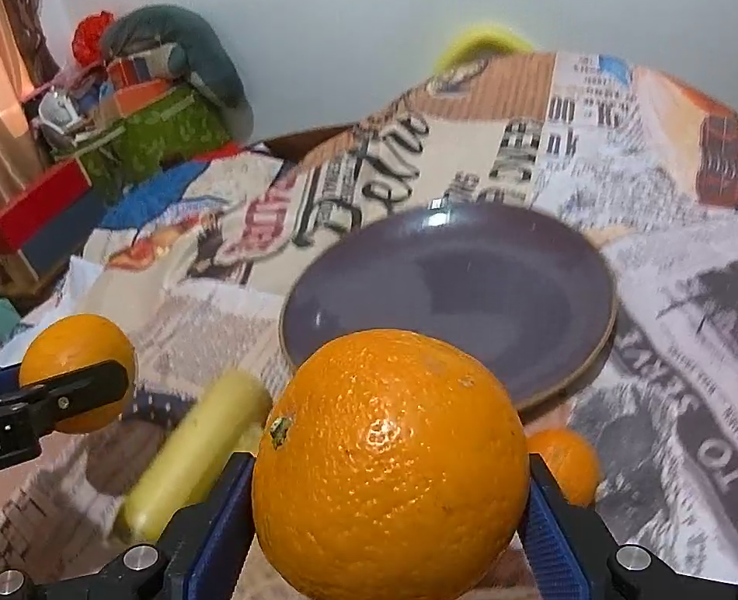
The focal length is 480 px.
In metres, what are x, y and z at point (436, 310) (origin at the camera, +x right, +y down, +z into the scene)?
(0.040, 0.006, 0.284)

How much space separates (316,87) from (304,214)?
1.331m

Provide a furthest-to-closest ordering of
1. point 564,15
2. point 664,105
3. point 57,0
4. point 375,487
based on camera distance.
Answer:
point 57,0, point 564,15, point 664,105, point 375,487

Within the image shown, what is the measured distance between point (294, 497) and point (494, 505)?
0.123 ft

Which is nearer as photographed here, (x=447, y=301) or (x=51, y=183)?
(x=447, y=301)

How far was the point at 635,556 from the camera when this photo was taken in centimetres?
6.4

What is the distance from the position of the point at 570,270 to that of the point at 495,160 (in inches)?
8.79

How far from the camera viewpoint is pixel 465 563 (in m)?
0.078

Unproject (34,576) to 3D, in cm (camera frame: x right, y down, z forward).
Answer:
(-18.5, 14.4, 18.2)

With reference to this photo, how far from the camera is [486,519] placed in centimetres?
8.0

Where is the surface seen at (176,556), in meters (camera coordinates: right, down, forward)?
(-0.034, 0.044, 0.071)

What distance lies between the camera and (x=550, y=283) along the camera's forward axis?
270 millimetres

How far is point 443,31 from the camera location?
51.76 inches

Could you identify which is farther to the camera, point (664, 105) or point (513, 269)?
point (664, 105)

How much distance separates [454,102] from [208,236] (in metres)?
0.340

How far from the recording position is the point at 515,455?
8.8cm

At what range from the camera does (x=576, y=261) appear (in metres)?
0.270

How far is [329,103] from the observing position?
1601 mm

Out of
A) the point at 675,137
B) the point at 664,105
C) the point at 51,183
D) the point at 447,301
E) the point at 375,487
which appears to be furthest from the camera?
the point at 51,183

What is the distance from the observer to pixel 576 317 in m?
0.241

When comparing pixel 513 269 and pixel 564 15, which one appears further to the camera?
pixel 564 15

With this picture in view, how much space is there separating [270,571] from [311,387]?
87 mm

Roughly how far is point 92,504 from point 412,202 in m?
0.339
